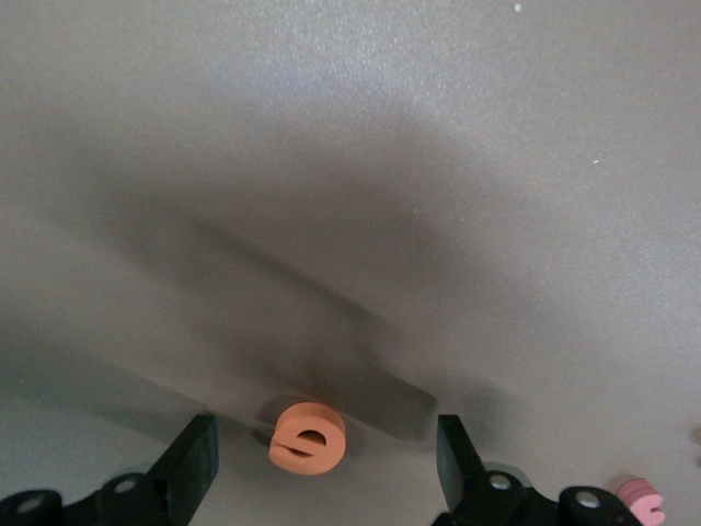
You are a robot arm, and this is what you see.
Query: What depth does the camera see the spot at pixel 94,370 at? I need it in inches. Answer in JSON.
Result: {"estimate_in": 5.4}
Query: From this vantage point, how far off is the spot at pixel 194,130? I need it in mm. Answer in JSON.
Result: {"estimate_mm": 115}
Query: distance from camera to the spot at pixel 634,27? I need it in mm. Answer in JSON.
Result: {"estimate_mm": 112}
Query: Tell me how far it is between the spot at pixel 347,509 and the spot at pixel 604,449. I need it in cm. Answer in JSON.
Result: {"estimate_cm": 10.0}
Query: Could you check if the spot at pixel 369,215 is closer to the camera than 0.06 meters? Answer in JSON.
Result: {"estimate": false}
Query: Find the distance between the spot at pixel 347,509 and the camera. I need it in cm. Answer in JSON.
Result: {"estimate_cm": 16.3}
